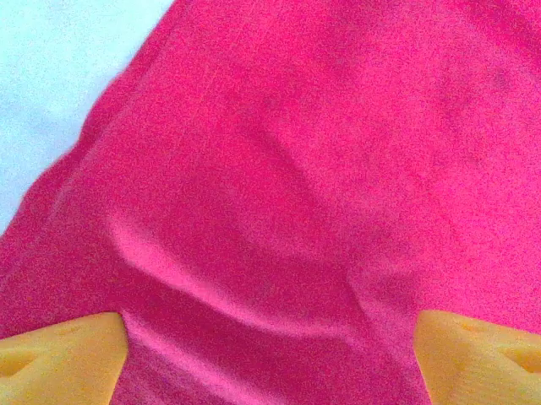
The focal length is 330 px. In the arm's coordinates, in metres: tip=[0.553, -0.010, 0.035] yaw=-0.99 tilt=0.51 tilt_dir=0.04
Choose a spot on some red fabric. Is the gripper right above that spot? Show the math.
Red fabric: pixel (299, 175)
Spot straight below the gripper: (259, 316)
Error right in the image ~ 0.013 m
Error up in the image ~ 0.043 m
Image right, in the arm's axes = (cos(yaw), sin(yaw)) = (cos(-0.99), sin(-0.99)) = (0.549, -0.836)
Image up, in the arm's axes = (-sin(yaw), cos(yaw)) = (0.836, 0.549)
Move = error right * image right + error up * image up = 0.013 * (0.549, -0.836) + 0.043 * (0.836, 0.549) = (0.043, 0.013) m
Target = tip + move = (0.553, -0.010) + (0.043, 0.013) = (0.596, 0.003) m
Distance to move = sqrt(0.043**2 + 0.013**2) = 0.045 m
Lined up (within 0.02 m)? 0.045 >= 0.02, so no
